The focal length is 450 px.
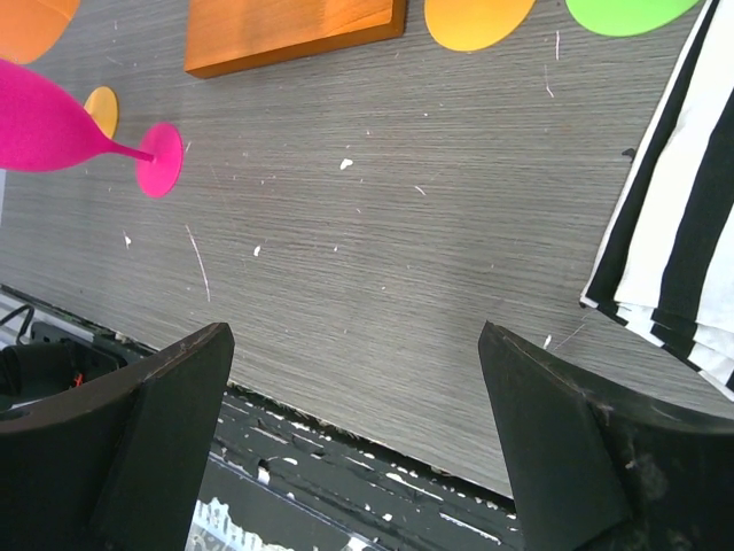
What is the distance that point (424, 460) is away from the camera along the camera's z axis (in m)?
0.29

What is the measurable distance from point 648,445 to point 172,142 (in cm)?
46.5

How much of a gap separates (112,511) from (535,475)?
3.49 inches

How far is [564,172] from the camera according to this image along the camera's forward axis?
255 mm

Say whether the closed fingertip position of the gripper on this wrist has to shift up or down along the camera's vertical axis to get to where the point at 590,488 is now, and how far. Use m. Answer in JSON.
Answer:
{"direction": "down", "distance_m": 0.019}

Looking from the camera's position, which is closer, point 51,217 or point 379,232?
point 379,232

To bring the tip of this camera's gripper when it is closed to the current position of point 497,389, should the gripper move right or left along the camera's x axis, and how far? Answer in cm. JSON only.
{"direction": "right", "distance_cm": 4.2}

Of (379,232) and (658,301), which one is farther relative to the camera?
(379,232)

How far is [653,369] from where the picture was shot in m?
0.23

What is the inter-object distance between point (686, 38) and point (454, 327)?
195 mm

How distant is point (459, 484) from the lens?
0.28 m

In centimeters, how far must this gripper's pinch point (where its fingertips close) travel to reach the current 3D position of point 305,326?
20.4

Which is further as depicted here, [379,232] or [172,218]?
[172,218]

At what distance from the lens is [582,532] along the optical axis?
82 millimetres

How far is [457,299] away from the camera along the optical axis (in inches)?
11.27

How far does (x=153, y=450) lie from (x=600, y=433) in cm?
8.8

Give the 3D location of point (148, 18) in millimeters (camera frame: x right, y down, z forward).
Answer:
(-222, -274, 467)

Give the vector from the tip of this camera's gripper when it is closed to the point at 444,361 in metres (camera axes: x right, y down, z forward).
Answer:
(0.056, 0.034, 0.140)

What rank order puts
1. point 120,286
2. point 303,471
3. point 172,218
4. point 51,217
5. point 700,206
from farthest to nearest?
point 51,217 > point 120,286 > point 172,218 > point 303,471 > point 700,206

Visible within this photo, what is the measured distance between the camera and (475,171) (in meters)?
0.28

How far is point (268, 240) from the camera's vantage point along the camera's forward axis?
1.217ft

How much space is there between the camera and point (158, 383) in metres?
0.10

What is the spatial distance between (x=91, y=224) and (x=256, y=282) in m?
0.27

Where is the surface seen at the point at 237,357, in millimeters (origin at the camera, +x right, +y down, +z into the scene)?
(-105, 66, 386)

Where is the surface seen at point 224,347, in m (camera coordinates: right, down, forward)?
(-0.044, 0.021, 0.143)

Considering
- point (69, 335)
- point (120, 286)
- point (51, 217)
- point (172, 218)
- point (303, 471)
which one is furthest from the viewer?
point (51, 217)

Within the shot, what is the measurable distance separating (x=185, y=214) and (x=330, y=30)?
0.705ft
